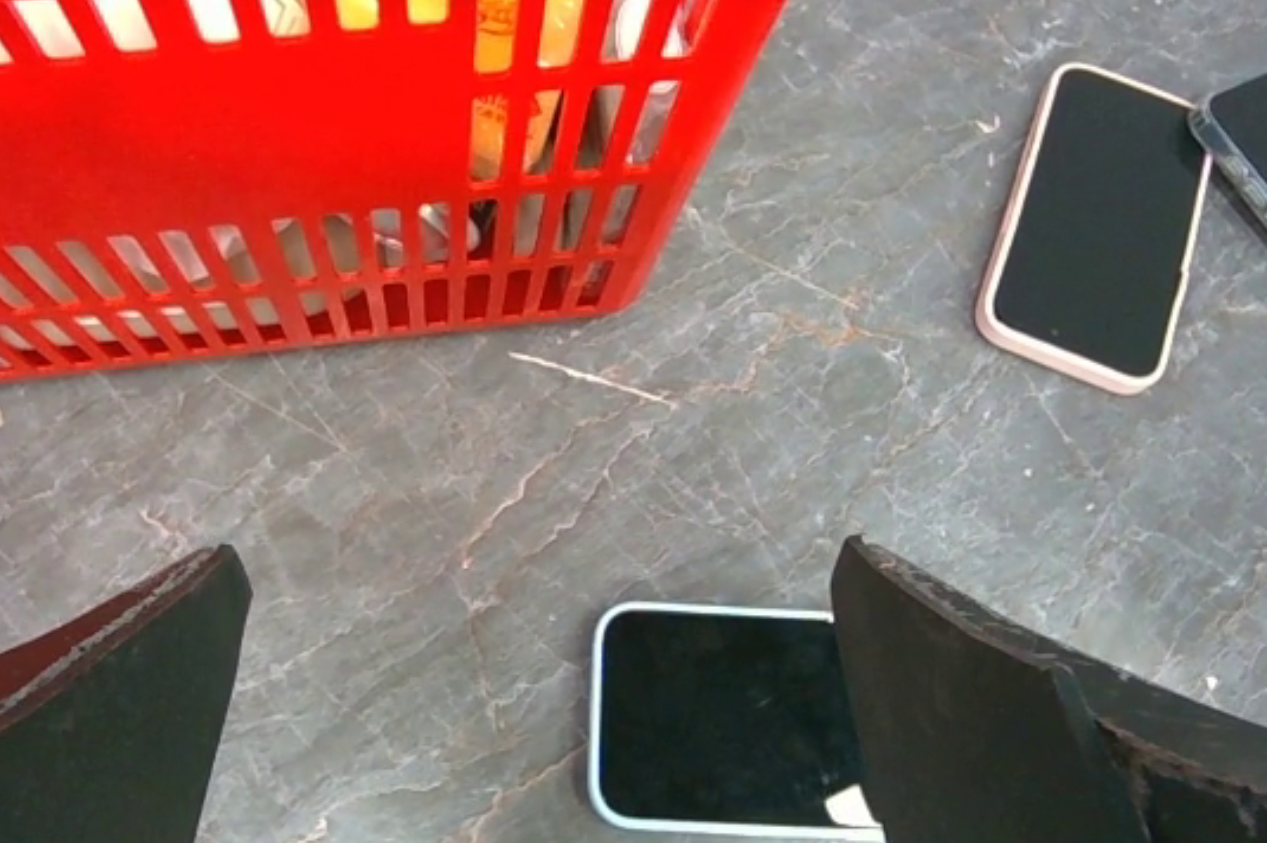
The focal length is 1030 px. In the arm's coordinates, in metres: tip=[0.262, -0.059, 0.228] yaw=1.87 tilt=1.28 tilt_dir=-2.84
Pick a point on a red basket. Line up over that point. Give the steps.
Red basket: at (43, 164)
Where the gripper would land: (541, 744)
Error right in the image ≈ -0.126 m
Error up in the image ≈ 0.125 m
Image right, in the arm's axes = (cos(yaw), sin(yaw)) = (cos(1.87), sin(1.87)) = (-0.295, 0.956)
Image up, in the arm's axes = (-sin(yaw), cos(yaw)) = (-0.956, -0.295)
Move = error right × image right + error up × image up = -0.126 × (-0.295, 0.956) + 0.125 × (-0.956, -0.295) = (-0.082, -0.157) m
Goal = tip + move = (0.262, -0.059) + (-0.082, -0.157) = (0.180, -0.216) m
Length of the move = √((-0.082)² + (-0.157)²) = 0.177 m
Lined up before the move (within 0.02 m)? 0.177 ≥ 0.02, so no
